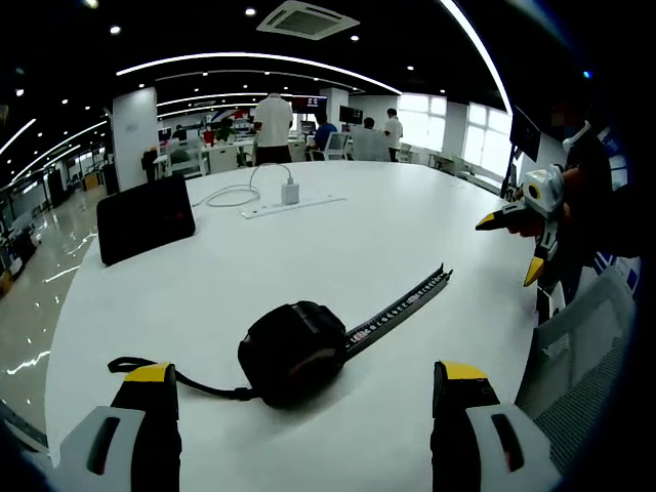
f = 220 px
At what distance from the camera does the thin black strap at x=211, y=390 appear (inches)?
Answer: 6.1
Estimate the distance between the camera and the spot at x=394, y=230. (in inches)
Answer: 17.7
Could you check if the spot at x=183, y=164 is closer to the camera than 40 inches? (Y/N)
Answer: N
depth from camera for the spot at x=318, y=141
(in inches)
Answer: 122.5
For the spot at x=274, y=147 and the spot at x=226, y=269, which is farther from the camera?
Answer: spot at x=274, y=147
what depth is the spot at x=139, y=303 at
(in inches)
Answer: 9.2
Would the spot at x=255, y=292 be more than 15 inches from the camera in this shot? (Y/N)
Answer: N
